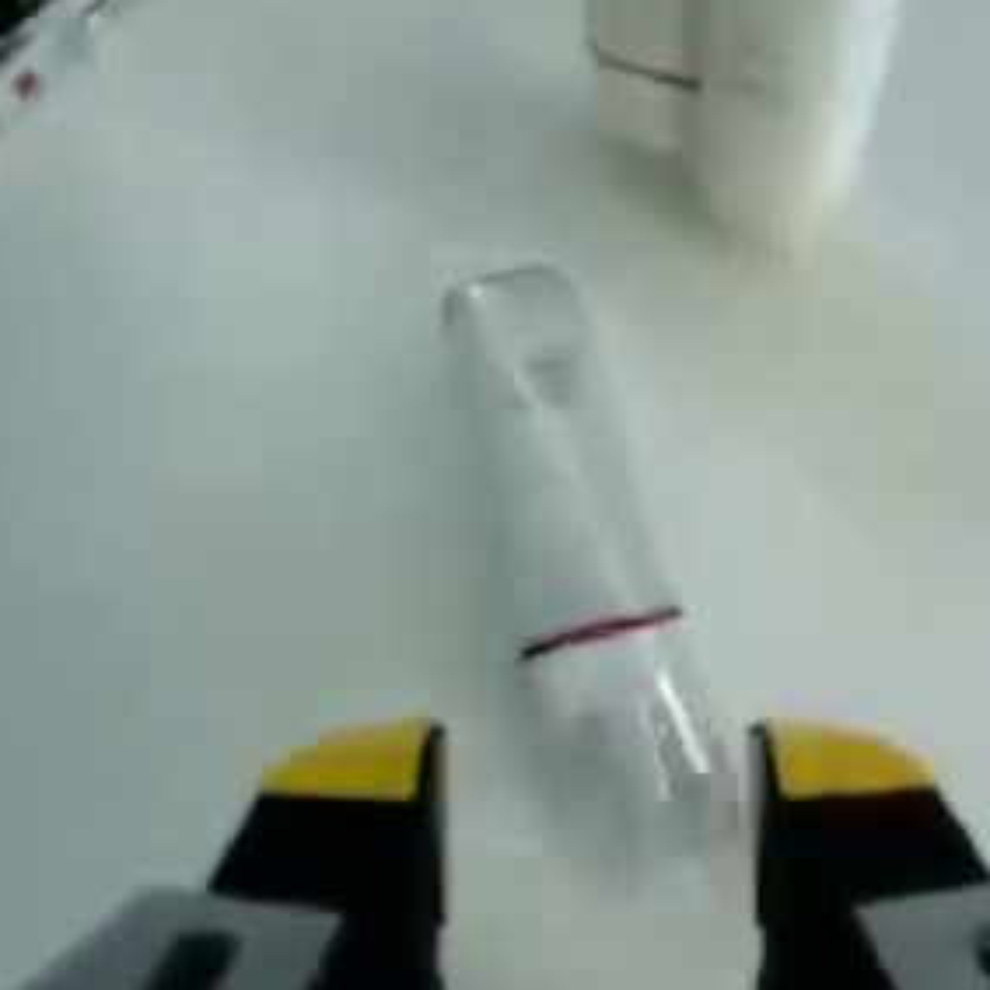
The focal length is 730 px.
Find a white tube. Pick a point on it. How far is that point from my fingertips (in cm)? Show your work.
Where the fingertips would meet: at (659, 701), depth ≈ 12.8 cm
White tube: at (592, 610), depth ≈ 11.5 cm
Forward = object depth − fingertip depth = 11.5 − 12.8 = -1.3 cm
Right of the fingertips ≈ -1.2 cm
Down from the fingertips ≈ -2.2 cm
Straight-line distance = √(forward² + right² + down²) = √((-1.3)² + (-1.2)² + (-2.2)²) = 2.8 cm
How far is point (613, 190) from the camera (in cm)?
20.8
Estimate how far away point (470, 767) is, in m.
0.127
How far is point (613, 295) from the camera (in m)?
0.187
